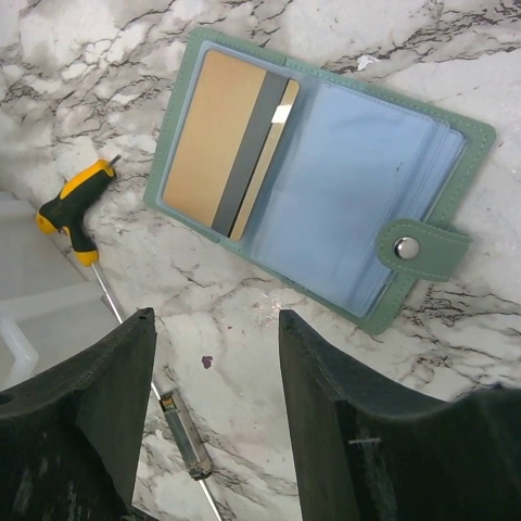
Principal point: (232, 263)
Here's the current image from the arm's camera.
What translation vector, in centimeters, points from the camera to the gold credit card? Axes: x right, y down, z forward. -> (0.5, -8.1, 21.4)
